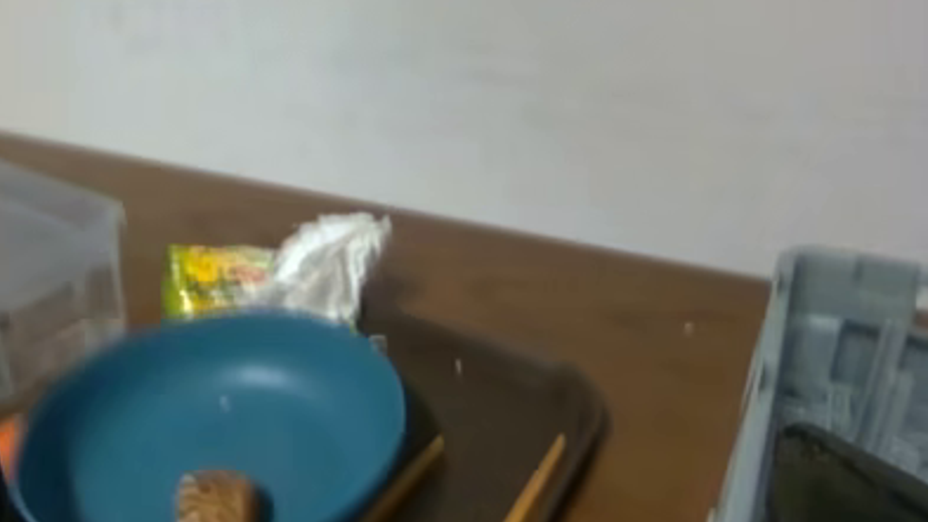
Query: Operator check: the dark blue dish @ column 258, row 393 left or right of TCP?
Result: left
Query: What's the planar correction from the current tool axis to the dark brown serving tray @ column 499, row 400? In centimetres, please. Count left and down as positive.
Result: -7.2, 23.4
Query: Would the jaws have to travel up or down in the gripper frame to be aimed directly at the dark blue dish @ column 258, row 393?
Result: down
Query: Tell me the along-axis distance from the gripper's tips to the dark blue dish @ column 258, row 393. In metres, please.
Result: 0.317
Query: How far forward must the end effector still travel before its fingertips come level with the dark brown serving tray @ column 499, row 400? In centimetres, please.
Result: 31.5
